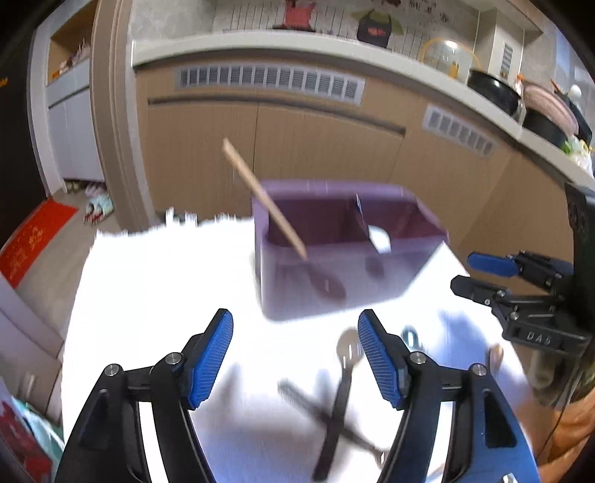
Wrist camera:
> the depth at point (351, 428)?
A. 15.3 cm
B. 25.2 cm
A.
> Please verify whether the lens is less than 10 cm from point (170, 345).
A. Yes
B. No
B.
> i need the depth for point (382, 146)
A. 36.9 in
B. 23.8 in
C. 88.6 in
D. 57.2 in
B.
